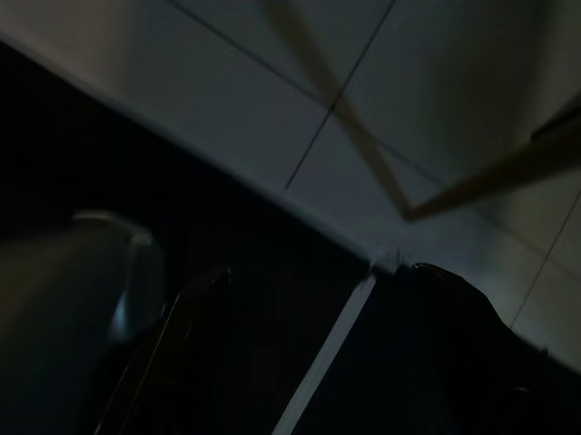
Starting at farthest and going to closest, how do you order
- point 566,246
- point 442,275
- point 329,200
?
1. point 566,246
2. point 329,200
3. point 442,275

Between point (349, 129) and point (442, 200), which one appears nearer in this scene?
point (442, 200)

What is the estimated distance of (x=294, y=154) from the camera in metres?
0.638

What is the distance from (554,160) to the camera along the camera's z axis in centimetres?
32.3

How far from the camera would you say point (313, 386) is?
0.656m

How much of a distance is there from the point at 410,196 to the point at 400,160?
70mm

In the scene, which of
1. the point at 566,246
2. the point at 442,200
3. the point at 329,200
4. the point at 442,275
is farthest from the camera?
the point at 566,246

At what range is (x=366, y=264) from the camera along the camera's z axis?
671 millimetres

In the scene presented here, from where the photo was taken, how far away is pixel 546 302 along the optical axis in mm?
795

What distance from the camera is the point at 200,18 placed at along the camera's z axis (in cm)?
59.6

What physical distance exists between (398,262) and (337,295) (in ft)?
0.445

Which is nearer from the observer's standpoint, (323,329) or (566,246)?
(323,329)

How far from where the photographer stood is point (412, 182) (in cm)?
69.3

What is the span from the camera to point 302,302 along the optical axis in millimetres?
645

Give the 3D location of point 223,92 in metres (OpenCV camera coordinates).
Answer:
(-0.109, -0.201, 0.608)

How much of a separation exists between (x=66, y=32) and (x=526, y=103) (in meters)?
0.905

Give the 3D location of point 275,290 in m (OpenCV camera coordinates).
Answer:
(-0.024, 0.134, 0.633)

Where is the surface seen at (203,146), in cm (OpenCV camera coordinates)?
(-14.1, -11.0, 60.1)

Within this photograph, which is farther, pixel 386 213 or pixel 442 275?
pixel 386 213

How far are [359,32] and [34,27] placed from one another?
524 mm

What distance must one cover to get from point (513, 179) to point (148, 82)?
53.0 centimetres

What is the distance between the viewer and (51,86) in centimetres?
55.0

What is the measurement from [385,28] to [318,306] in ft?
1.736
